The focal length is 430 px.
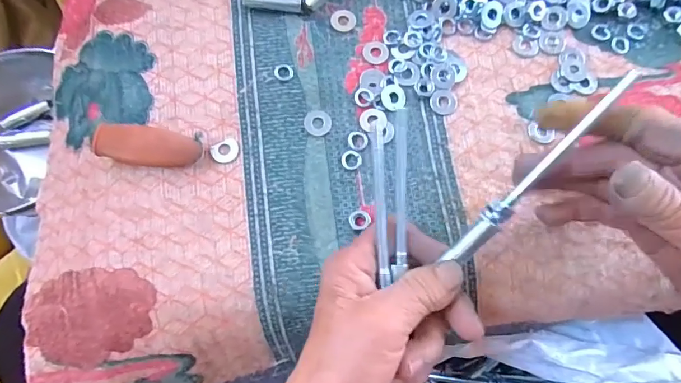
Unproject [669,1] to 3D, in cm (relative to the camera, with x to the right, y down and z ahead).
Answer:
(24.2, -14.0, 31.6)

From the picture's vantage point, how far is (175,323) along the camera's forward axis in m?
0.275

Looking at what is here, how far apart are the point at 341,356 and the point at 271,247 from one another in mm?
93

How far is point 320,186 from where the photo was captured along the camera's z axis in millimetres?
290

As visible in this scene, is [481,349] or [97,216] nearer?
[97,216]

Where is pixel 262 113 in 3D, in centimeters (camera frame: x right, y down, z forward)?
(-5.4, -5.4, 29.8)

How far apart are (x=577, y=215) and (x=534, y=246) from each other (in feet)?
0.106

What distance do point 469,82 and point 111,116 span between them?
254 mm

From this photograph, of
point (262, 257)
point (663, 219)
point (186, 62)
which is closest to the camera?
point (663, 219)

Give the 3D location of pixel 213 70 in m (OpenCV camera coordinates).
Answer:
(-0.089, -0.085, 0.303)

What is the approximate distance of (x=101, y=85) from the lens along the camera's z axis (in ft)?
1.014

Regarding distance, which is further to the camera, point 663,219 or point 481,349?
point 481,349

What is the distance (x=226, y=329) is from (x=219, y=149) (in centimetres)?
12.0

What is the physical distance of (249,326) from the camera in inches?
10.90

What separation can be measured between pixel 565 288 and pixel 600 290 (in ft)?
0.075

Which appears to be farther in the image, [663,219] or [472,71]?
[472,71]

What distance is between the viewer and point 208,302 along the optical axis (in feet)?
0.893

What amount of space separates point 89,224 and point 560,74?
344mm

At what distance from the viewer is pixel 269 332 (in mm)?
279

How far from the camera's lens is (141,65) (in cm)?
30.1

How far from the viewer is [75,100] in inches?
12.62

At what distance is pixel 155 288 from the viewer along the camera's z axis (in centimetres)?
27.4

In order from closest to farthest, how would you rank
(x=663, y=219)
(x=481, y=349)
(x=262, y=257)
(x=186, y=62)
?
(x=663, y=219) → (x=262, y=257) → (x=186, y=62) → (x=481, y=349)
